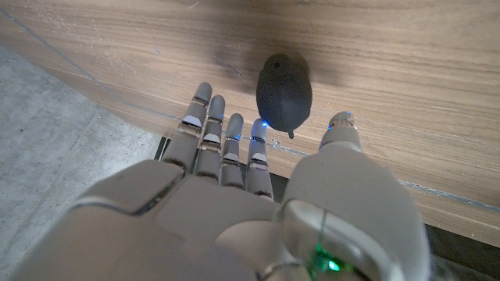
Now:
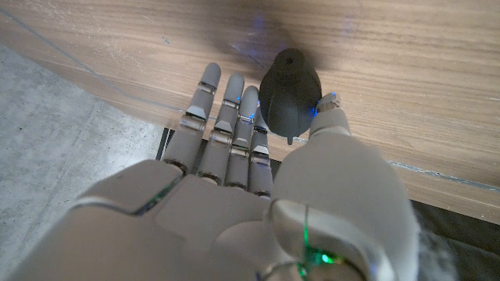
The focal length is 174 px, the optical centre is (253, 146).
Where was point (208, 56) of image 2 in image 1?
[194, 65]
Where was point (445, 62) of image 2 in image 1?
[390, 73]
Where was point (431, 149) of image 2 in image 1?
[404, 159]
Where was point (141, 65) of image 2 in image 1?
[137, 73]
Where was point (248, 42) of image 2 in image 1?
[226, 53]
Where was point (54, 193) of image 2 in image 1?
[46, 195]
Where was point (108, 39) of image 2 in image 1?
[108, 49]
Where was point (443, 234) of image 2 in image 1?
[435, 253]
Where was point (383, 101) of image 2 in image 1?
[350, 110]
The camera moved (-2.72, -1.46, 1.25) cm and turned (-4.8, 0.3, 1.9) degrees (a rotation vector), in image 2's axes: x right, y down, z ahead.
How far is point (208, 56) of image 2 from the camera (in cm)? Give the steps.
Match in image 1: (194, 65)
Lens distortion: small, but non-square pixels can throw off triangulation
Depth by eye ≈ 19.3 cm
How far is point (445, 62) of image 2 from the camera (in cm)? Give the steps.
Match in image 1: (390, 73)
Lens distortion: small, but non-square pixels can throw off triangulation
Depth by eye ≈ 11.9 cm
